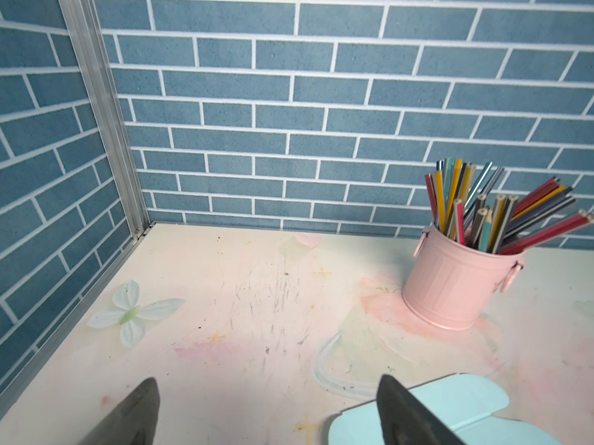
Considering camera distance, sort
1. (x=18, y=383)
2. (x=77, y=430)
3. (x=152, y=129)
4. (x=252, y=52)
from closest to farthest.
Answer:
(x=77, y=430), (x=18, y=383), (x=252, y=52), (x=152, y=129)

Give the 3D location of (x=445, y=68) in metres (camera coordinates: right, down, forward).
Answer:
(0.224, -0.220, 0.438)

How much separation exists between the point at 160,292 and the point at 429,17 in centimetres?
54.0

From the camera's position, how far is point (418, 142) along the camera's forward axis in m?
0.488

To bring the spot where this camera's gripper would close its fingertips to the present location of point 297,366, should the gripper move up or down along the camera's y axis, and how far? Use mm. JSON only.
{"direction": "down", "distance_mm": 98}

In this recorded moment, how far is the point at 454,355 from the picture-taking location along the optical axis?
0.321m

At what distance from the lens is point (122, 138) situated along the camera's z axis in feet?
1.449

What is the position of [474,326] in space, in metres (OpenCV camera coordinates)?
(0.239, 0.135, 0.363)

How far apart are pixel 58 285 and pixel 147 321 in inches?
6.43

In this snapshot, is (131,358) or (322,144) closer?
(131,358)

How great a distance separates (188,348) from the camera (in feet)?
0.915

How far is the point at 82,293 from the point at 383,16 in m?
0.619

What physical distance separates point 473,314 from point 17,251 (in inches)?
22.80

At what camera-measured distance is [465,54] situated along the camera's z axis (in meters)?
0.432

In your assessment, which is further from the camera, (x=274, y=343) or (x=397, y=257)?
(x=397, y=257)

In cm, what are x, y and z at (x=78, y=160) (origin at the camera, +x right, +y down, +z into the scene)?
(-35.2, -9.4, 36.9)

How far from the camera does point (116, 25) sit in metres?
0.382

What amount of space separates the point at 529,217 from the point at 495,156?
23.5 cm

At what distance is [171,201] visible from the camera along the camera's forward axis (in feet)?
1.712

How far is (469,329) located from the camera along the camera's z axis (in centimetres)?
35.9

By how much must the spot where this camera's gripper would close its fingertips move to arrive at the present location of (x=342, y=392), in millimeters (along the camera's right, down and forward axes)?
(60, 112, 173)

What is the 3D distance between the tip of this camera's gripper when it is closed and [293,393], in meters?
0.200

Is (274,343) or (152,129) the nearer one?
(274,343)

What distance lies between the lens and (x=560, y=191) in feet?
1.014

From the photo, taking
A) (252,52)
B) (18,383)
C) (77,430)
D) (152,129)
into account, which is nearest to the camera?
(77,430)

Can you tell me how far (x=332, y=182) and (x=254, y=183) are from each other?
156 millimetres

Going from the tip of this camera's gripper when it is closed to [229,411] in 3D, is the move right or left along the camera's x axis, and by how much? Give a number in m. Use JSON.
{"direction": "left", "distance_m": 0.055}
